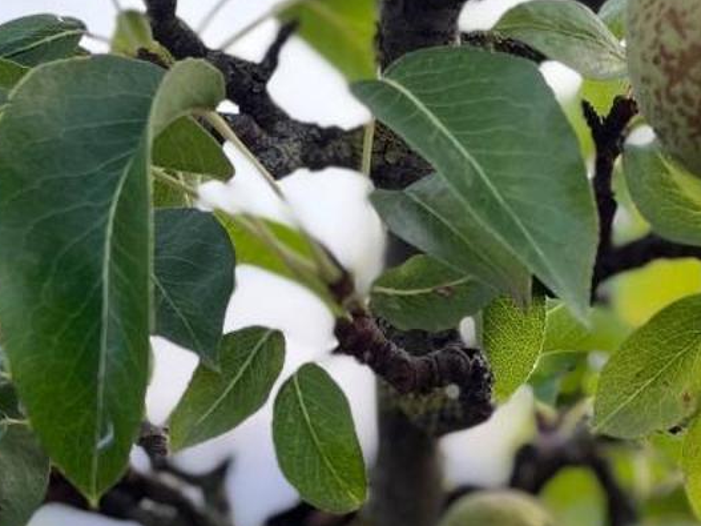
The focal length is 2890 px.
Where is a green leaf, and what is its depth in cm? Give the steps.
Pixel: (79, 249)
Edge pixels: (79, 489), (89, 57)
Apparent size = sqrt((89 - 79)^2 + (489 - 57)^2) = 432 px
Real size: about 7.7 cm
Distance = focal length * real size / apparent size = 2890 * 7.7 / 432 = 51.5 cm
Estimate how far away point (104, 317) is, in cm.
51.3
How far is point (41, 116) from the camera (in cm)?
51.8
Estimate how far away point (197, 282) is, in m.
0.571
